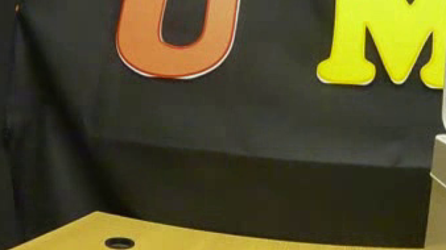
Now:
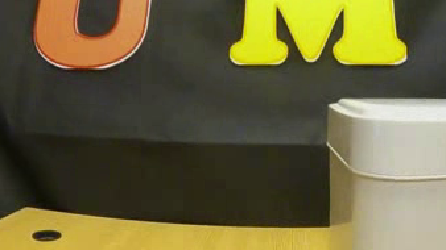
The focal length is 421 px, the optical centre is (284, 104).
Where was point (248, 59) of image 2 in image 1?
[336, 78]
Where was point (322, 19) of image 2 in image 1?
[411, 40]
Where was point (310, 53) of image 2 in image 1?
[398, 75]
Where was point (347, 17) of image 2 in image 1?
[436, 40]
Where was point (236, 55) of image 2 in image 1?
[324, 73]
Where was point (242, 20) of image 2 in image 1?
[330, 37]
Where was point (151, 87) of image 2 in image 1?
[235, 100]
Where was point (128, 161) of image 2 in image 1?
[208, 173]
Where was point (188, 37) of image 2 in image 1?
[274, 52]
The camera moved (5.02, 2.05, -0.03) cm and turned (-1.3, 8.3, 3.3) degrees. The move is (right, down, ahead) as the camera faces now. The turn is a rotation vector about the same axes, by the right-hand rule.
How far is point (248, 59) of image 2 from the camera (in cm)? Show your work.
Match in image 1: (336, 78)
Lens distortion: too large to triangulate
Estimated depth: about 82.5 cm
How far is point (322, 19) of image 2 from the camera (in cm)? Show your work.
Match in image 1: (411, 40)
Lens distortion: too large to triangulate
Estimated depth: about 83.5 cm
